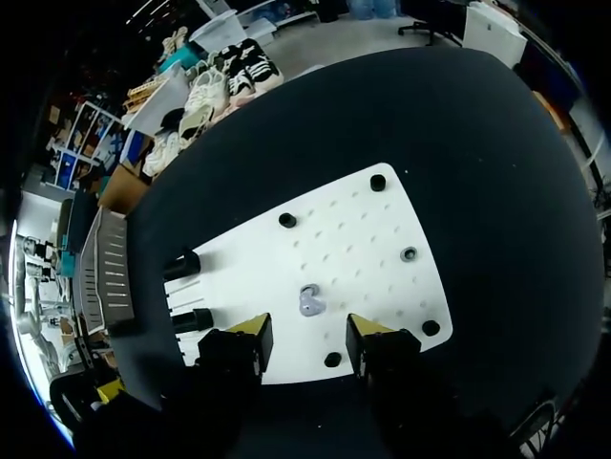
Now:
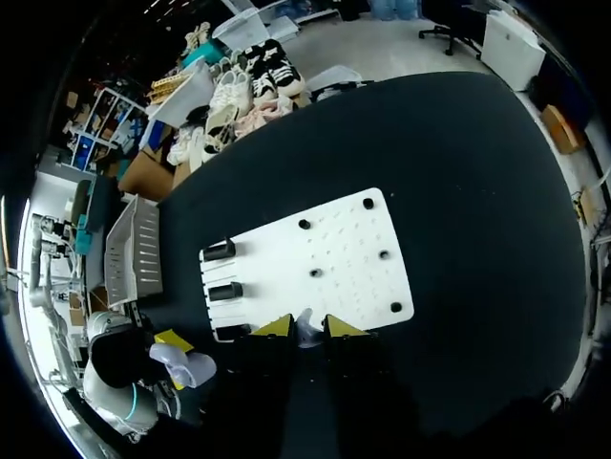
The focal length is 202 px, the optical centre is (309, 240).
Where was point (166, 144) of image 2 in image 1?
[144, 156]
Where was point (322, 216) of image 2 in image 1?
[312, 207]
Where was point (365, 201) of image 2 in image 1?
[373, 179]
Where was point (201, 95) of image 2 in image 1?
[177, 99]
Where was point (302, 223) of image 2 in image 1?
[283, 218]
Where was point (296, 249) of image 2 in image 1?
[278, 256]
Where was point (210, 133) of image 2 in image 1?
[184, 136]
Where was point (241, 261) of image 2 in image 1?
[208, 279]
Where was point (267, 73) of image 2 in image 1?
[244, 69]
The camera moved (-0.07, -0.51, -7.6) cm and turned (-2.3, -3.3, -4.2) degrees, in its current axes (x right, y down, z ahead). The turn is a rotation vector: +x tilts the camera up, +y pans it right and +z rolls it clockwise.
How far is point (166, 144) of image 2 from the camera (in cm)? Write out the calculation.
Same point in image 1: (144, 156)
Lens distortion: too large to triangulate
Depth by eye ≈ 133.2 cm
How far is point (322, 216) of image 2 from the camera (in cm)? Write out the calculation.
Same point in image 1: (312, 207)
Lens distortion: small
Corrected for the turn = (312, 207) rotated by (2.3, 3.3, 4.2) degrees = (326, 199)
Parallax in y = 199 - 216 = -17 px
Pixels from centre = 199 - 240 = -41 px
Depth = (focal length * move down - pixels from centre * move ahead) / parallax = (202 * (-0.51) - (-41) * (-7.6)) / (-17) = (-103.02 - 311.6) / (-17) = -414.62 / (-17) = 24.4 cm
